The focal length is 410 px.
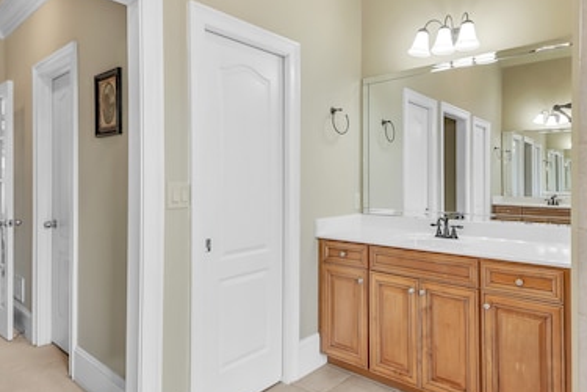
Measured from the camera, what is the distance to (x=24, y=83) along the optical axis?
141 inches

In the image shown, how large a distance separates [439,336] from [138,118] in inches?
74.6

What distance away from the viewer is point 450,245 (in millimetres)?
2227

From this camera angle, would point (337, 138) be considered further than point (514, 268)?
Yes

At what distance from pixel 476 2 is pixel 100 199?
2640mm

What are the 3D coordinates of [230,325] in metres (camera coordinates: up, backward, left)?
(-0.72, -2.41, 0.34)

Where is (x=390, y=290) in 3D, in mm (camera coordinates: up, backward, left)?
(-563, -2443, -595)

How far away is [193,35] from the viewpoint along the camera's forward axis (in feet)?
6.66

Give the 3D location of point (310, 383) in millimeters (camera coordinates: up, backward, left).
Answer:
(-1166, -2651, -126)

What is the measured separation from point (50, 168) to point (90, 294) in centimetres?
121

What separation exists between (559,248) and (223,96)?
2024mm

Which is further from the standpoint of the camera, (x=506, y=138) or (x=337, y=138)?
(x=337, y=138)

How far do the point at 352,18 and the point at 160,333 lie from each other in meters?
2.51

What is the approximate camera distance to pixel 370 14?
3.09 m

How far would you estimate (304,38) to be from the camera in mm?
2667

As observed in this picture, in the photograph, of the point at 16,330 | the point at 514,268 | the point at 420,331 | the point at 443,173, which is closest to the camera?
the point at 514,268

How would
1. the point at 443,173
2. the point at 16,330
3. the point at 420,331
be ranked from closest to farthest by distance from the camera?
1. the point at 420,331
2. the point at 443,173
3. the point at 16,330

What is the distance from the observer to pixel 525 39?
2.30m

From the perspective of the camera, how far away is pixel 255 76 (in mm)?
2424

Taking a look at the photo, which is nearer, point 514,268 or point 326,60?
point 514,268

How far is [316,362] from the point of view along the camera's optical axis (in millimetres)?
2843

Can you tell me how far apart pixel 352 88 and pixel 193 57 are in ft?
4.66

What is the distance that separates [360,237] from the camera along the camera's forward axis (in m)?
2.63
